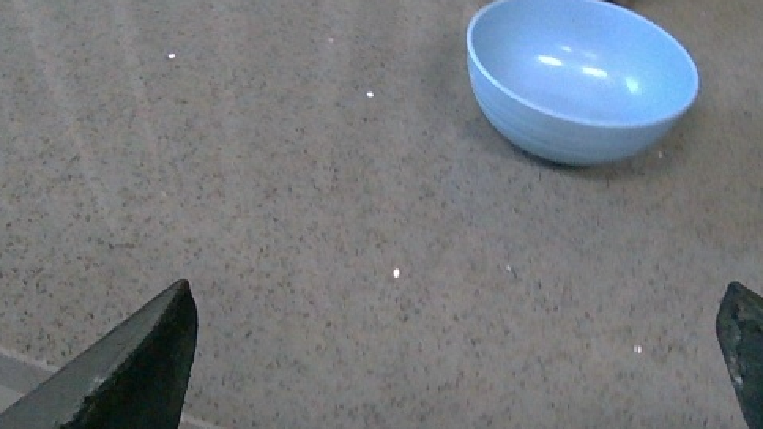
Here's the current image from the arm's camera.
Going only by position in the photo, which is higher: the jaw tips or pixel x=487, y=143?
pixel x=487, y=143

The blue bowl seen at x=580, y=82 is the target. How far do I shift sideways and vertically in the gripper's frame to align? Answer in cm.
11.5 cm right / 8.7 cm down

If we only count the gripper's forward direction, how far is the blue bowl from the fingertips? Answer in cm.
31.1 cm

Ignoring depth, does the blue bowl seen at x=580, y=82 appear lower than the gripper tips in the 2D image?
no

